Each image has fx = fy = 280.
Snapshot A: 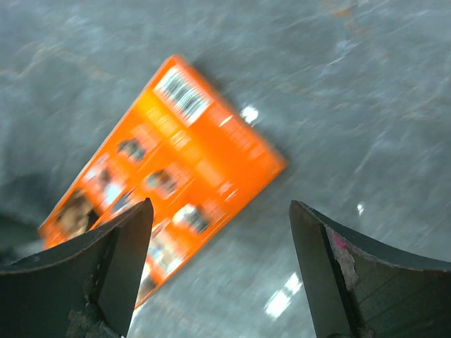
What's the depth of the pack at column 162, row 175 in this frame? 0.178 metres
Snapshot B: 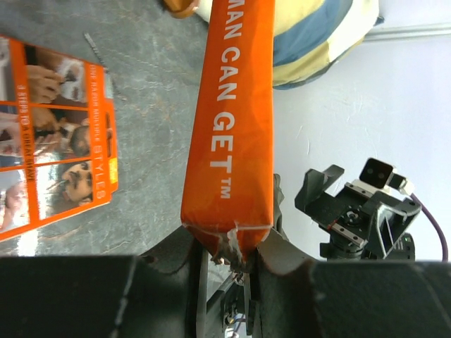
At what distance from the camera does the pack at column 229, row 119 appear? 0.076 metres
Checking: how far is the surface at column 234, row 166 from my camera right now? 0.071 metres
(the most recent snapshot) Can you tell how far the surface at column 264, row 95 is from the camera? 0.079 metres
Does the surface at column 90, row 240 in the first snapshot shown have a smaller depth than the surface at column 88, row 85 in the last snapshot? Yes
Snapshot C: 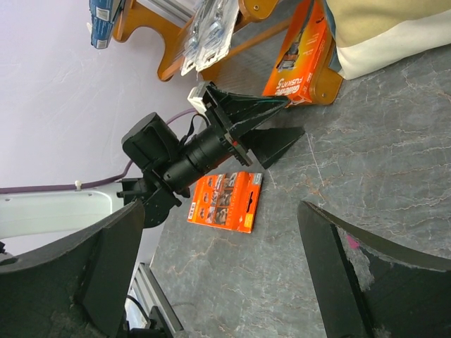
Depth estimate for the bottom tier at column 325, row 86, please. 0.364 metres
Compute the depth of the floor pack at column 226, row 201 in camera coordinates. 0.475 metres
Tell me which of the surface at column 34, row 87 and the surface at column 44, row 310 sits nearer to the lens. The surface at column 44, row 310
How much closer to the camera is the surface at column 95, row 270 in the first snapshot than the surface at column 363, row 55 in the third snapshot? 0.210 metres
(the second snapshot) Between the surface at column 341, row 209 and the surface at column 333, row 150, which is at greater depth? The surface at column 333, row 150
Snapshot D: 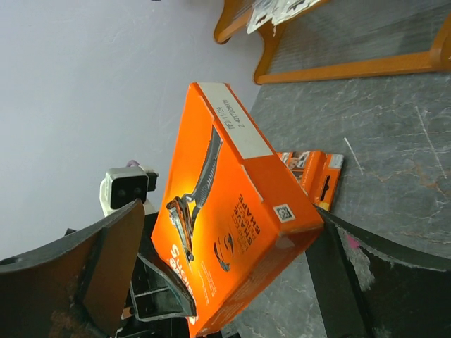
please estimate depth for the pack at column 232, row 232 0.137 metres
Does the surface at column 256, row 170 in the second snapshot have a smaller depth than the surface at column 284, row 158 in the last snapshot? Yes
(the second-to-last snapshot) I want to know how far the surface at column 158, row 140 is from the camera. 0.374 metres
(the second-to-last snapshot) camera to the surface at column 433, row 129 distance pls 0.255 metres
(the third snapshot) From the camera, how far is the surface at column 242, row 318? 0.381 metres
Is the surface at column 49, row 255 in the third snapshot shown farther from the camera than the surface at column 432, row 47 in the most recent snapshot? No
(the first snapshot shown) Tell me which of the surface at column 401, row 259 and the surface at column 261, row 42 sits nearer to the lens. The surface at column 401, row 259
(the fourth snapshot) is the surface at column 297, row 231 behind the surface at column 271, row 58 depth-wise No
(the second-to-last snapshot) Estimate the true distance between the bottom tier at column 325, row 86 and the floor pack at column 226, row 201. 0.239 metres
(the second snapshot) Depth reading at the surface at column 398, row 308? 0.030 metres
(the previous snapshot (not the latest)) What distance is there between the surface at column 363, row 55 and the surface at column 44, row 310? 0.338 metres
